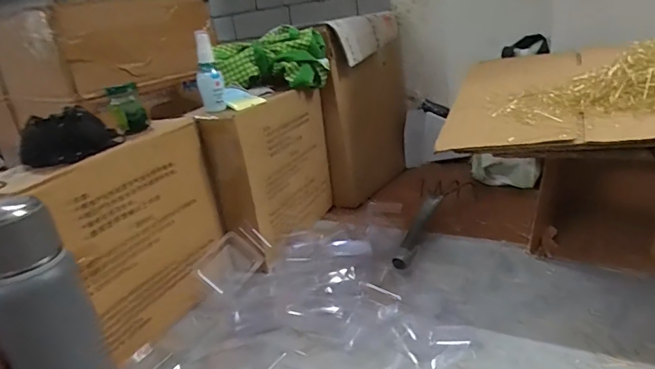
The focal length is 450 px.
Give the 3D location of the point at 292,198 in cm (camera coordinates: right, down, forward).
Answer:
(-6.5, 2.6, 82.5)

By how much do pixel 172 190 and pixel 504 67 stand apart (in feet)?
1.907

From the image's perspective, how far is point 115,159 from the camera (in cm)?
56.5

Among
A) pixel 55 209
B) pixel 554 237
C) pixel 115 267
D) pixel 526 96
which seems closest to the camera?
pixel 55 209

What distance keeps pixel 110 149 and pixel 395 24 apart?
763 millimetres

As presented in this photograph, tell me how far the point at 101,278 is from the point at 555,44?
89.5 centimetres

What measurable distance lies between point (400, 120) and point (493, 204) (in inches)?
12.56

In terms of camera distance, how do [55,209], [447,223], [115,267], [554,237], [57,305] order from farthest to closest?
[447,223], [554,237], [115,267], [55,209], [57,305]

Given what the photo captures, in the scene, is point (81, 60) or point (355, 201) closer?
point (81, 60)

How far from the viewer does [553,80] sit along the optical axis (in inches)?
26.54

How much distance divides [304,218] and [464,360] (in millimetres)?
437

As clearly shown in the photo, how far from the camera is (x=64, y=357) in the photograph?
0.445 metres

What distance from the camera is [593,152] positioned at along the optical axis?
1.668ft

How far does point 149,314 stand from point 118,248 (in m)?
0.114

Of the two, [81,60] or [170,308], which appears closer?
[170,308]

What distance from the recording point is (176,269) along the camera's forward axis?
0.650m

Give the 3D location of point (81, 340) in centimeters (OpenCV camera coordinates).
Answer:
(-25.0, 15.8, 45.2)

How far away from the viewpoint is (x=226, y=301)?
2.216 ft

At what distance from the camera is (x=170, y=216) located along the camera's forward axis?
645 mm

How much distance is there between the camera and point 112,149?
0.564 meters

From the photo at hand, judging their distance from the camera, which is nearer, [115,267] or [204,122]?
[115,267]

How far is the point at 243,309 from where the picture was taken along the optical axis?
2.165 feet

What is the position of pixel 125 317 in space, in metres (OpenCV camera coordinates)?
(-0.265, 0.174, 0.584)
